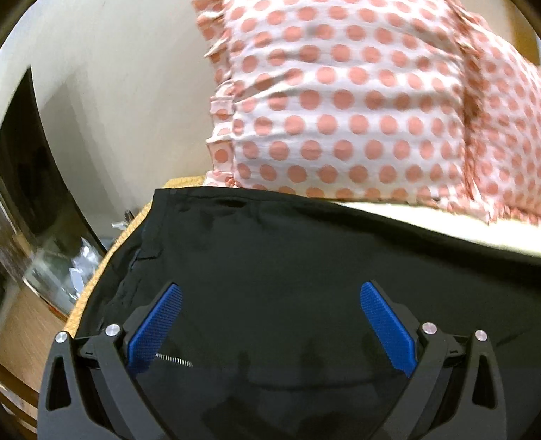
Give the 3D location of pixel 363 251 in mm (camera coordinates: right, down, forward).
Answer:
(102, 34, 222)

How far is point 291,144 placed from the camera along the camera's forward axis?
288 millimetres

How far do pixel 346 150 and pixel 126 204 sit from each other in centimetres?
67.4

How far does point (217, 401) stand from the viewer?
123 millimetres

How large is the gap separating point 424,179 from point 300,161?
0.20m

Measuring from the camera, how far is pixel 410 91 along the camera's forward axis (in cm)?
21.8

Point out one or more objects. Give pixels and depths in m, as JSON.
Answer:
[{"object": "polka-dot pillows", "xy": [361, 109], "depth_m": 0.249}]

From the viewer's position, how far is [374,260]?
209 millimetres

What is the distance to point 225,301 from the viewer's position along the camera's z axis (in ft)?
0.67

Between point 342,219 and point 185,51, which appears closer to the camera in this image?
point 342,219

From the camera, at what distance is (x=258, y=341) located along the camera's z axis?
163 millimetres

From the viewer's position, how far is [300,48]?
0.23 m

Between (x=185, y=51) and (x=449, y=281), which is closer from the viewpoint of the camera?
(x=449, y=281)

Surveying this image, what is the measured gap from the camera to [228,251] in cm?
25.9

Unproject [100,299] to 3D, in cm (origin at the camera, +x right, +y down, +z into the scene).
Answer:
(-23.6, 10.8, 21.7)

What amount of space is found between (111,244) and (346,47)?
0.79 metres

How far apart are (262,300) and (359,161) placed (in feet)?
0.73

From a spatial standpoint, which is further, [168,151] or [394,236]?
[168,151]
